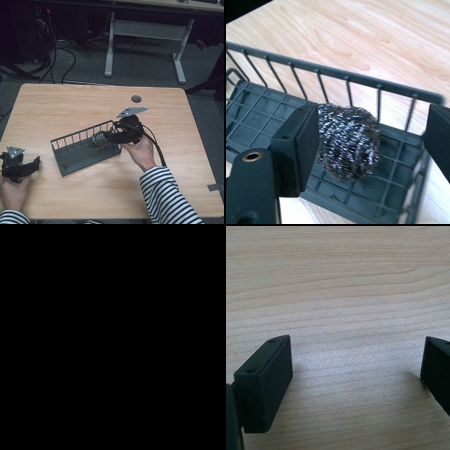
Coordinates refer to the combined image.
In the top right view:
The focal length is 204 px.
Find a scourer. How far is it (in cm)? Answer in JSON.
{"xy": [347, 140], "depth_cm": 13.3}
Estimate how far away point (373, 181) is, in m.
0.180
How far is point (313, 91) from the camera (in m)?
0.284
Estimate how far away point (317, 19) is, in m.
0.380
